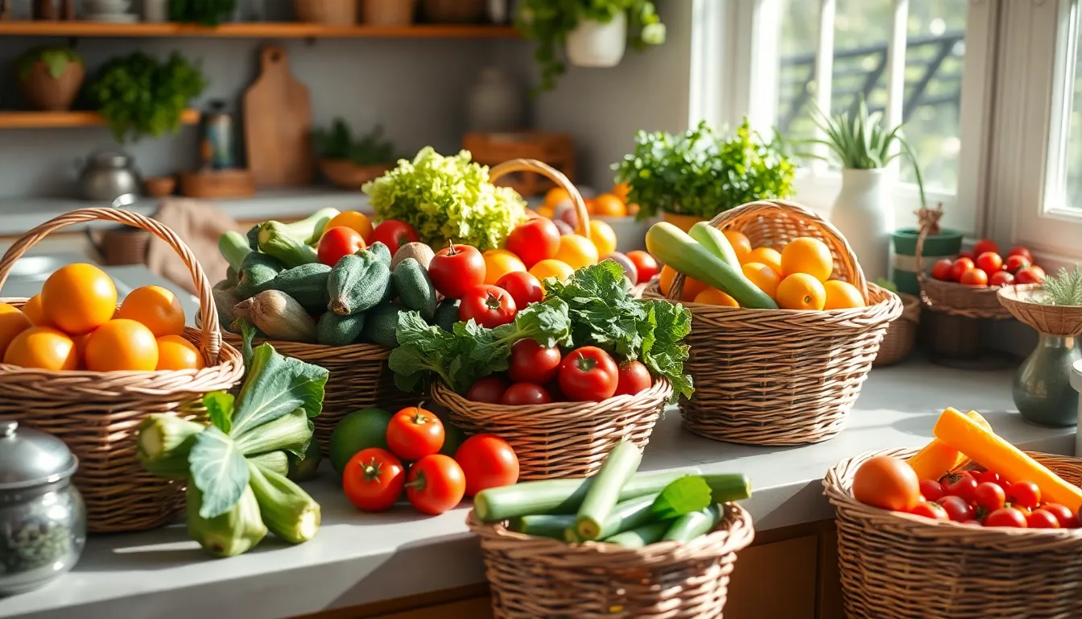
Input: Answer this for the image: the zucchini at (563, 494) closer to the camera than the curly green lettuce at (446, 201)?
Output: yep
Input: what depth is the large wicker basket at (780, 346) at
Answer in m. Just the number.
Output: 2.01
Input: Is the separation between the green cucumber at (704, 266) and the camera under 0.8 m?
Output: nope
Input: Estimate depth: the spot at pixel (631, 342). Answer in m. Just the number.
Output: 1.90
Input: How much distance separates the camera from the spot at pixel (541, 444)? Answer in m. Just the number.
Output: 1.87
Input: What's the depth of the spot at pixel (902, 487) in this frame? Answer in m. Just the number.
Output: 1.84
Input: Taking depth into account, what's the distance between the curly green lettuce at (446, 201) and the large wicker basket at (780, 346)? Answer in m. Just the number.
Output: 0.49
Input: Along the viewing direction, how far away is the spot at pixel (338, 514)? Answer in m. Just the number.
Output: 1.86
